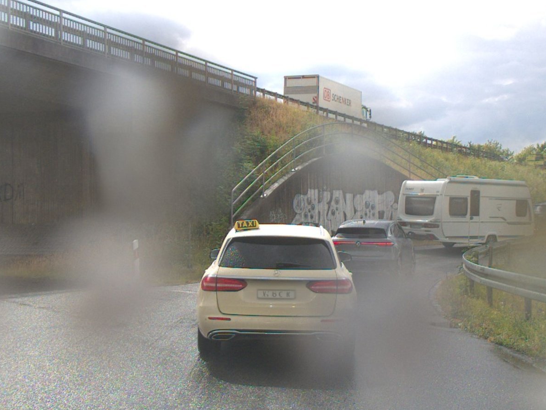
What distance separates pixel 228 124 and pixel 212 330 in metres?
25.6

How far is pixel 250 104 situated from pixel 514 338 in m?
26.0

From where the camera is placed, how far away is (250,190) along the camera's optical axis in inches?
1084

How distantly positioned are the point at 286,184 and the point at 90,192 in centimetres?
733

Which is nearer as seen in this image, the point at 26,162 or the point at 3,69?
the point at 3,69

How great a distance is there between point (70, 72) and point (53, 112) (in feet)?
15.0

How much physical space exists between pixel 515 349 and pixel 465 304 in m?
3.68

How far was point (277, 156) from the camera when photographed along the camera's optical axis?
1177 inches

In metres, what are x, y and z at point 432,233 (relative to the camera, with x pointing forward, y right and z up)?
(26.51, 5.73, -0.98)

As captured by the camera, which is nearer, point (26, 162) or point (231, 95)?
point (26, 162)

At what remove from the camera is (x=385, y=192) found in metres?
32.3

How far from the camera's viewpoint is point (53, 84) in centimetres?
2510

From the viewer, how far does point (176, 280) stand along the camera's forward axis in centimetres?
1895

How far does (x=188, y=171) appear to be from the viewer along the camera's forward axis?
22.4 metres

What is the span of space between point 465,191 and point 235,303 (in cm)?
2067

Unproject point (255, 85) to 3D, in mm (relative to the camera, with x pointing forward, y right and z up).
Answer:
(35563, -831, 5427)

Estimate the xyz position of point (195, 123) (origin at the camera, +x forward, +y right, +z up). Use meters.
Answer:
(31.15, -3.20, 3.23)

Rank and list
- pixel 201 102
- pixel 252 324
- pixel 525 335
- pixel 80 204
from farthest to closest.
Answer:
pixel 201 102
pixel 80 204
pixel 525 335
pixel 252 324

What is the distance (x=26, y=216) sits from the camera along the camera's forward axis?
97.2ft

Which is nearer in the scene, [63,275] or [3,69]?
[63,275]

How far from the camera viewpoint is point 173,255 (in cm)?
2408

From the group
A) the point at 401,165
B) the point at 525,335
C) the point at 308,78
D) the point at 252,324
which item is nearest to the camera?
the point at 252,324

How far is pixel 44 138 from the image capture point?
1151 inches
